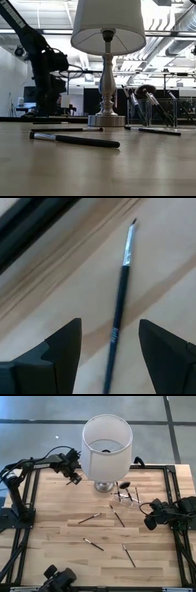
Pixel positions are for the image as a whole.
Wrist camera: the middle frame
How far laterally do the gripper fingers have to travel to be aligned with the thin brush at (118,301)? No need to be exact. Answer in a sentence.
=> Lining my fingers up with the thin brush at (118,301) takes a sideways move of 6 mm to the right.
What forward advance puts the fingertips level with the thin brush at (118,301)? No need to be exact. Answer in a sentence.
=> The approach depth from the fingertips to the thin brush at (118,301) is about 27 mm.
